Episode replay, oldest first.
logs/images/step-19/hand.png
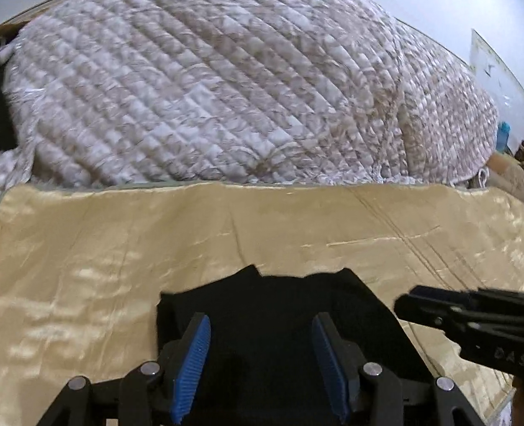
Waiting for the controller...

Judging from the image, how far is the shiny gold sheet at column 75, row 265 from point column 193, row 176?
27.0 centimeters

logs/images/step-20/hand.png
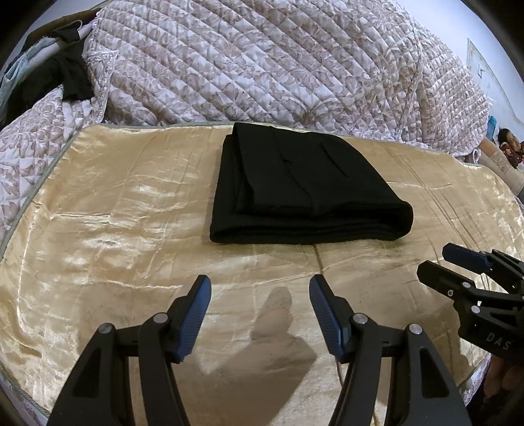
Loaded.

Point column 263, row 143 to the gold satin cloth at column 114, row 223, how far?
20.0 centimeters

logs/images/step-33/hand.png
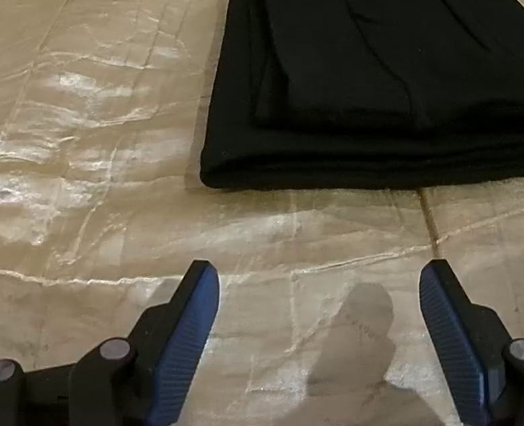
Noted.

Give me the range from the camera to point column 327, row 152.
16.1 centimeters

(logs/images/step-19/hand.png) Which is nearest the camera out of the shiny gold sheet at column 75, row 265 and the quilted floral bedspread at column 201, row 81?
the shiny gold sheet

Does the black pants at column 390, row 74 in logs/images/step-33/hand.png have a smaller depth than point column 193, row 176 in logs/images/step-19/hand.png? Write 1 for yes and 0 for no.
1

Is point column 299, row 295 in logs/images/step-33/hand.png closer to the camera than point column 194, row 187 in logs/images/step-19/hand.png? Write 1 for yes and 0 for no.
1

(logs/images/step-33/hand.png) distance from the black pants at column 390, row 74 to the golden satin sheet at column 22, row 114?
20.3 centimeters

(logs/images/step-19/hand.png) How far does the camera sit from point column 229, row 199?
40.8 centimeters

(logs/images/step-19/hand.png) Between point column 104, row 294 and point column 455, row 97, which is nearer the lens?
point column 104, row 294

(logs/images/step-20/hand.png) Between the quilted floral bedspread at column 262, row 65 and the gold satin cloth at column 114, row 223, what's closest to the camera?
the gold satin cloth

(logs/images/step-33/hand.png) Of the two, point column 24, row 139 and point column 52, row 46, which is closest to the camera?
point column 24, row 139

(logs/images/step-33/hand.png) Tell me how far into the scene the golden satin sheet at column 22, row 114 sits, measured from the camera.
20.7 centimeters

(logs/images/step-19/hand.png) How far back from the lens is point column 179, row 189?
42.3 centimeters

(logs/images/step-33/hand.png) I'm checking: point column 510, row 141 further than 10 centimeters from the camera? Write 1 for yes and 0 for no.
1

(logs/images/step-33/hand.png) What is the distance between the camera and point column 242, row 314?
14.2 centimeters

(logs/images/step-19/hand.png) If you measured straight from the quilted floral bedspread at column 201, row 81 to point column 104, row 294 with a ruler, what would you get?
39.1 centimeters

